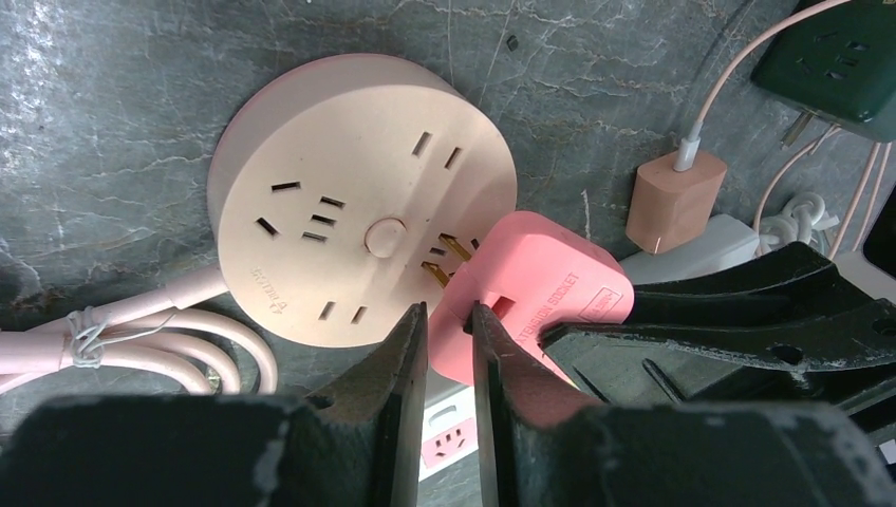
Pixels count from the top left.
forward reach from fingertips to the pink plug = 0.5 centimetres
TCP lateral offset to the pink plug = Right: 2.8 centimetres
